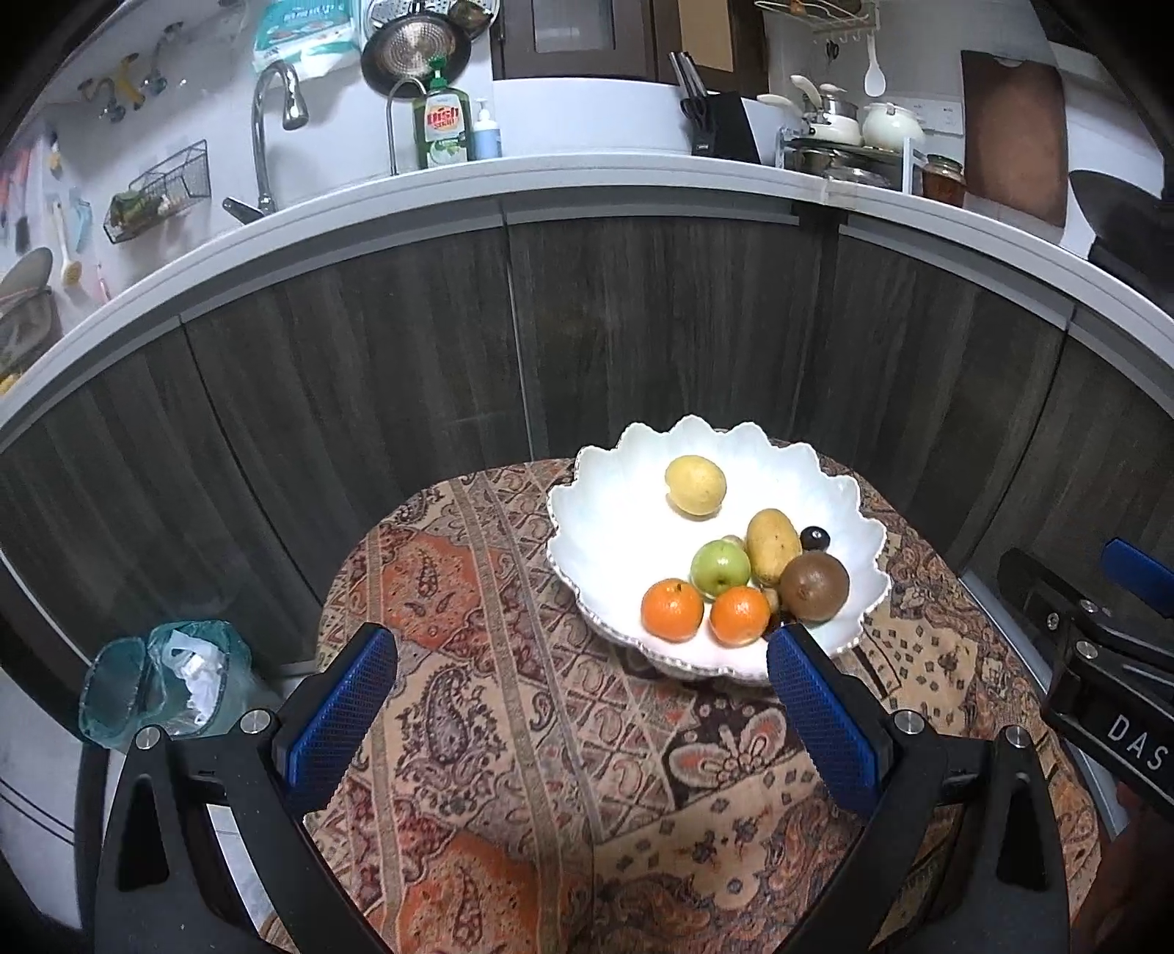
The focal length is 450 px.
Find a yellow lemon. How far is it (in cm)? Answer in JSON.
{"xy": [695, 485], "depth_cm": 40.2}
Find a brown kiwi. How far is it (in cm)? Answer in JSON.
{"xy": [814, 585], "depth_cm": 29.0}
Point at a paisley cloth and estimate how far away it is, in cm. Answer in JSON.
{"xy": [513, 734], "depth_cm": 27.8}
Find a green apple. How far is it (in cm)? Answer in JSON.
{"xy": [721, 567], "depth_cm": 33.0}
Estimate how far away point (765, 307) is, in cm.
55.8
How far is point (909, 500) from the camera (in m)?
0.481
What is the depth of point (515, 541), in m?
0.422
